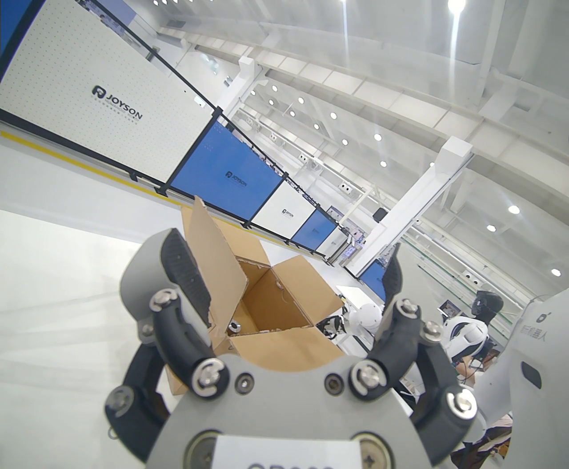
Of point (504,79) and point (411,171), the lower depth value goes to point (504,79).
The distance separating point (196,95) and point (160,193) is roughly 1.16 m.
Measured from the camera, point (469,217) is 8.56 m away.
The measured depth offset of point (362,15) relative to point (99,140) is 4.17 m.
